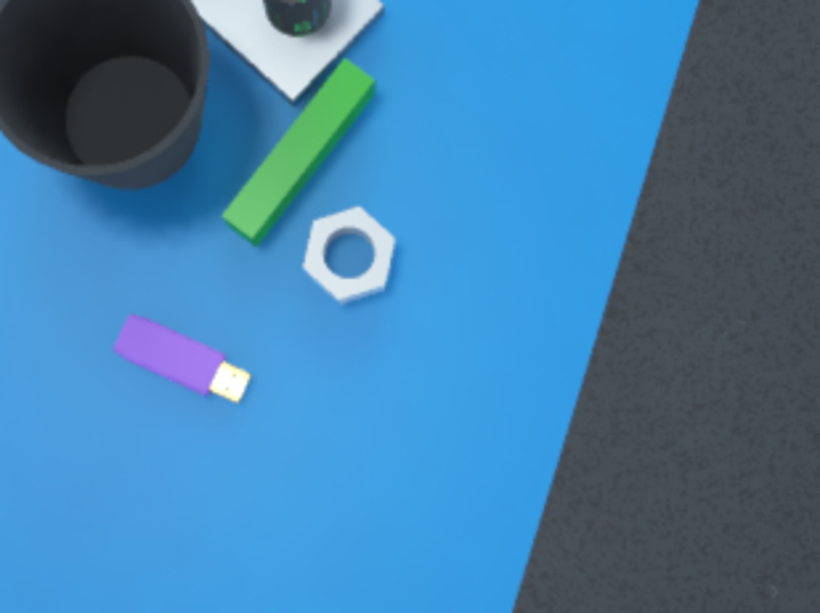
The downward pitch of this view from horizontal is 83 deg.
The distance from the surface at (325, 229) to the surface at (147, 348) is 3.3 in.
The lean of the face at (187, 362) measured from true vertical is 90 deg.
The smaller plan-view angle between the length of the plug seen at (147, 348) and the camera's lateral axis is 25 deg.
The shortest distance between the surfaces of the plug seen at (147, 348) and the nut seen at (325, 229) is 1.7 in.
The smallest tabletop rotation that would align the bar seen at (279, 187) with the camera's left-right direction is 53 deg.
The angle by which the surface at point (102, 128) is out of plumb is 90 deg.
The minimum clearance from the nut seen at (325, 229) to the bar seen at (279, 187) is 0.5 in.
